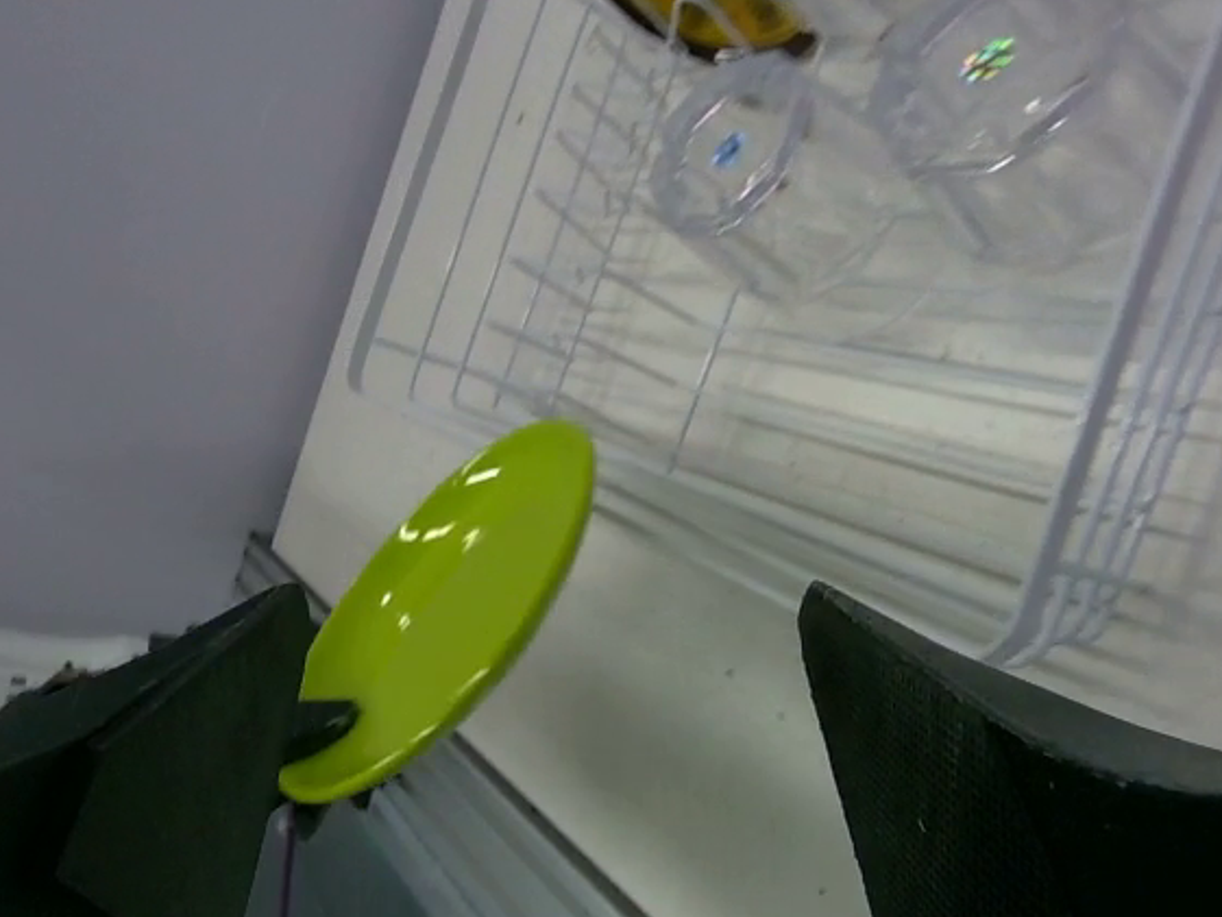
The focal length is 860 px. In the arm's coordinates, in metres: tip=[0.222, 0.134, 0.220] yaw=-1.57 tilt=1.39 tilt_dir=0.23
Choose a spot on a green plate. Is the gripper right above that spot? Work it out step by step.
Green plate: at (445, 606)
Spot straight below the gripper: (1070, 671)
Gap right in the image ≈ -0.147 m
Gap up in the image ≈ 0.028 m
Image right, in the arm's axes = (cos(yaw), sin(yaw)) = (cos(-1.57), sin(-1.57)) = (0.001, -1.000)
Image up, in the arm's axes = (-sin(yaw), cos(yaw)) = (1.000, 0.001)
Move = gap right * image right + gap up * image up = -0.147 * (0.001, -1.000) + 0.028 * (1.000, 0.001) = (0.028, 0.147) m
Goal = tip + move = (0.222, 0.134) + (0.028, 0.147) = (0.250, 0.281) m
Length of the move = sqrt(0.028^2 + 0.147^2) = 0.150 m
Lined up (within 0.02 m)? 0.150 >= 0.02, so no
